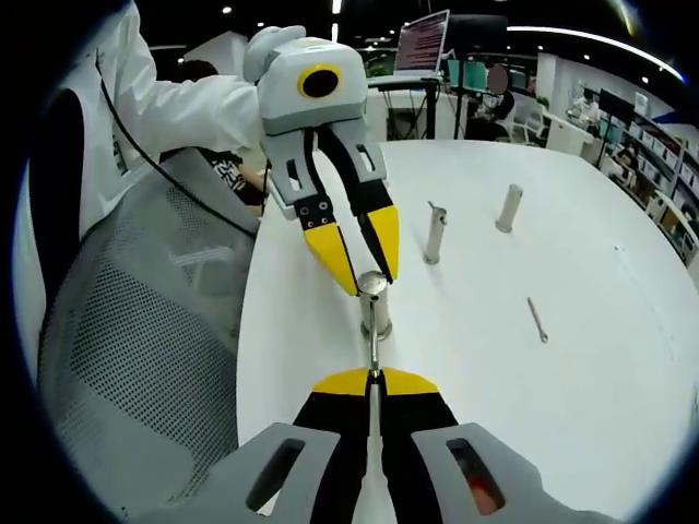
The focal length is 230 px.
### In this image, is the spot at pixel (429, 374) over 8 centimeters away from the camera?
yes

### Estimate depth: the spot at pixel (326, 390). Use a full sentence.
Seen from the camera, the spot at pixel (326, 390) lies at a depth of 8.2 centimeters.

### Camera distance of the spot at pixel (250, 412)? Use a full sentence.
In this image, the depth of the spot at pixel (250, 412) is roughly 14.4 centimeters.

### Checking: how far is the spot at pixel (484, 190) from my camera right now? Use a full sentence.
The camera is separated from the spot at pixel (484, 190) by 34.2 centimeters.

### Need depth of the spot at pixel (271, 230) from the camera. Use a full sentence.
The camera sees the spot at pixel (271, 230) at a depth of 30.1 centimeters.

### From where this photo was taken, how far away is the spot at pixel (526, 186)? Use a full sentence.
The spot at pixel (526, 186) appears at a camera distance of 35.8 centimeters.

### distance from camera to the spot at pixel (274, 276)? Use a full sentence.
In this image, the depth of the spot at pixel (274, 276) is roughly 24.2 centimeters.

